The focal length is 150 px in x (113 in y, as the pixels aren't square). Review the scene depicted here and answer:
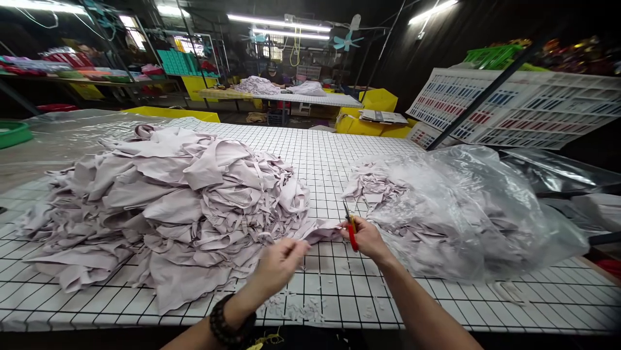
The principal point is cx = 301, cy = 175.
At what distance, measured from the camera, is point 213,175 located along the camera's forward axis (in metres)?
0.346

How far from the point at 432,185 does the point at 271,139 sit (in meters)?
0.879

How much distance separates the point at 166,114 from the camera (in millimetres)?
1380

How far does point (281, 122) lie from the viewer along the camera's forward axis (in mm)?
2534

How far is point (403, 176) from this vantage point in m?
0.574

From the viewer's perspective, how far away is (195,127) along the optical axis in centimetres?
103.5

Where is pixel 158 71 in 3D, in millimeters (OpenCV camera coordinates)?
(-2129, -2062, 2267)

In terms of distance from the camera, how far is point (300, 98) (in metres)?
2.340

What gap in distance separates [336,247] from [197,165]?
45.6 cm

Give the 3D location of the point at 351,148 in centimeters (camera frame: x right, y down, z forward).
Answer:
(32.7, -23.6, 99.3)

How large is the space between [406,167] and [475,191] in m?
0.223

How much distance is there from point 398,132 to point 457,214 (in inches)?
64.31

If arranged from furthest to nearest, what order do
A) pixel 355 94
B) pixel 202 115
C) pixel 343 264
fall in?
pixel 355 94, pixel 202 115, pixel 343 264

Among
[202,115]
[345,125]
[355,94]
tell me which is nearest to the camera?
[202,115]

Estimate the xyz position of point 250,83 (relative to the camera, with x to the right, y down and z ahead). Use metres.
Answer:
(-0.749, -1.828, 2.266)

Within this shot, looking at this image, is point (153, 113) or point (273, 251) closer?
point (273, 251)

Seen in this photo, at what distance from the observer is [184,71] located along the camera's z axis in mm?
3500

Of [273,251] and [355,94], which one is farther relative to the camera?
[355,94]

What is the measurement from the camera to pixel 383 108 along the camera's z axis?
199.7cm

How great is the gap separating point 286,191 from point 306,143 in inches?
24.85

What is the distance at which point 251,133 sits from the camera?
1048mm

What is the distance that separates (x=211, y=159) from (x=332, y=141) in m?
0.865

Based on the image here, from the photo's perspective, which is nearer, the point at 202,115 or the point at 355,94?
the point at 202,115
